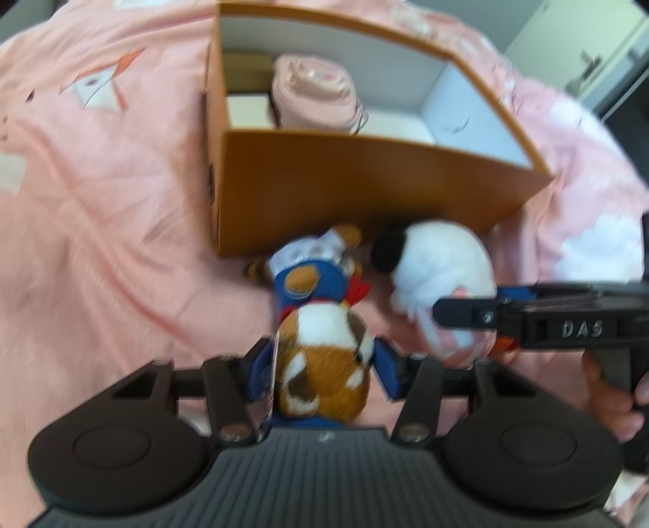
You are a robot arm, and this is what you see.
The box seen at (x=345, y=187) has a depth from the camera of 15.8 cm.
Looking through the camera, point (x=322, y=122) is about 22.0 cm away.
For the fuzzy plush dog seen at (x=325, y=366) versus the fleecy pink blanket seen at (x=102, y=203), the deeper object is the fleecy pink blanket.
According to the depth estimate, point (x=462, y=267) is 17.4 cm from the camera.
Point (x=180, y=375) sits 8.5 cm from the camera.
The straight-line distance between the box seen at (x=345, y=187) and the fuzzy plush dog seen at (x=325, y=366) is 9.2 cm.
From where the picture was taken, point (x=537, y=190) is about 22.4 cm away.
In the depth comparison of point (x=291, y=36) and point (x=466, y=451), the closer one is point (x=466, y=451).
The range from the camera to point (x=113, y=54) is 20.0 cm.
